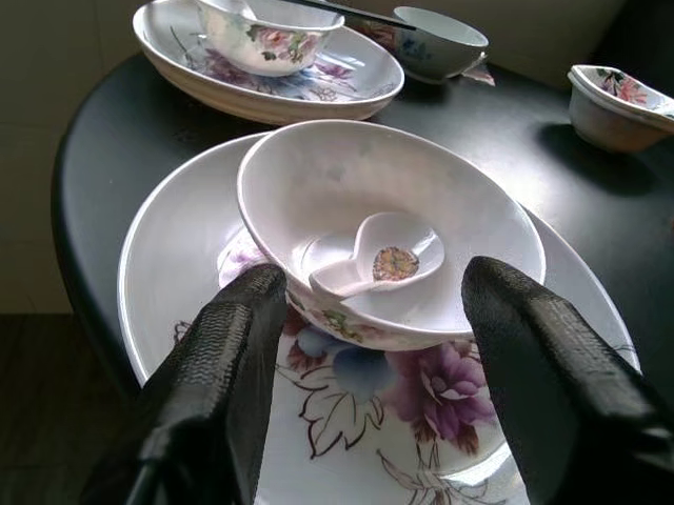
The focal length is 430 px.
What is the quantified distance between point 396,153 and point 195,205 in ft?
0.362

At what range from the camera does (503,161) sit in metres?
0.386

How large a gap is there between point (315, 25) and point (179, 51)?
12.3cm

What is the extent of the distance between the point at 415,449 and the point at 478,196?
0.127 metres

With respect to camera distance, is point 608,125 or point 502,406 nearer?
point 502,406

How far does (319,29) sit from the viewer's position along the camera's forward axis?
32.6cm

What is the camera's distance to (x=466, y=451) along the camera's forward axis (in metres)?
0.162

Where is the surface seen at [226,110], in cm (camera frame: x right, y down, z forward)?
(-7.6, -9.2, 29.2)

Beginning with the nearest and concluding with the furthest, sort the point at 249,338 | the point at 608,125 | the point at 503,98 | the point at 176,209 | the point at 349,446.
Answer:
1. the point at 249,338
2. the point at 349,446
3. the point at 176,209
4. the point at 608,125
5. the point at 503,98

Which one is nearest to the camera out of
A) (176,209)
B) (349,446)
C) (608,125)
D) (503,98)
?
(349,446)

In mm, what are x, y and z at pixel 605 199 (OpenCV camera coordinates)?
(241, -42, 383)

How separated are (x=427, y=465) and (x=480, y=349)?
0.080m

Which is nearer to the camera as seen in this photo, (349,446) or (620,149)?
(349,446)

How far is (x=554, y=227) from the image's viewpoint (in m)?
0.321

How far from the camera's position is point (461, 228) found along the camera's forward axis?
0.223 m

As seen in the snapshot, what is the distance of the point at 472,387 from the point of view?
0.602ft

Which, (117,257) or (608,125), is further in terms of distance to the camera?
(608,125)

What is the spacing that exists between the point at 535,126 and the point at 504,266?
1.444 ft

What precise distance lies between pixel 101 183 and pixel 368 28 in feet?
1.383

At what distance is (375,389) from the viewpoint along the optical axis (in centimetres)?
17.7

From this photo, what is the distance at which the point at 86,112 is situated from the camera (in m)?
0.275

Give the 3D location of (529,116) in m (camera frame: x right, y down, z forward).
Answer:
(0.223, -0.150, 0.495)

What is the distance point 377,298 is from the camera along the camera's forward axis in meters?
0.198
